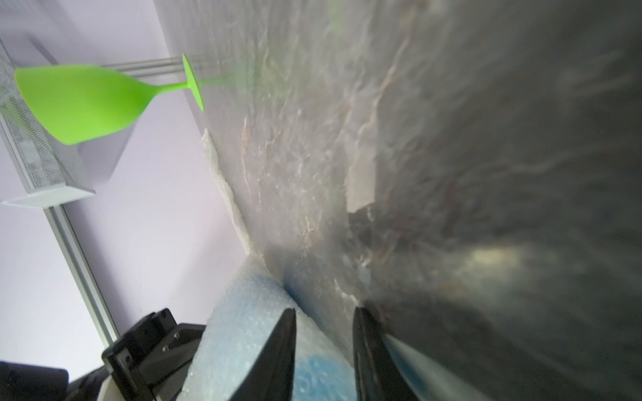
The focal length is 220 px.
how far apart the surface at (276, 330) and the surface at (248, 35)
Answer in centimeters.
12.1 cm
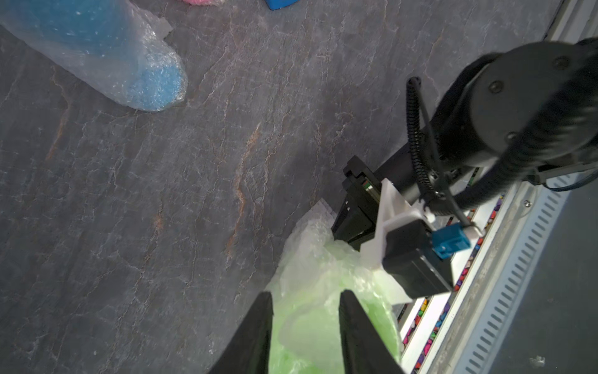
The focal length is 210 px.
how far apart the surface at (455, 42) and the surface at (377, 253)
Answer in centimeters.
36.4 cm
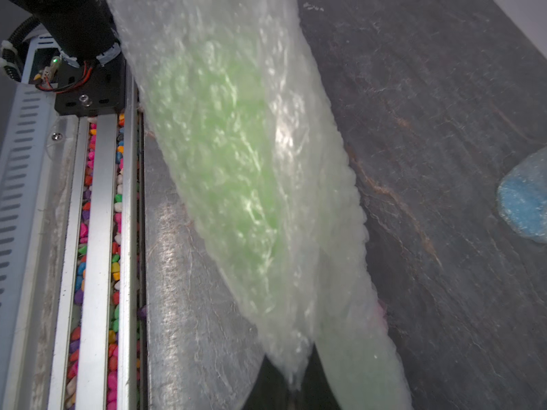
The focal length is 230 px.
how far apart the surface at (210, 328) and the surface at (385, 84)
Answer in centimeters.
38.3 cm
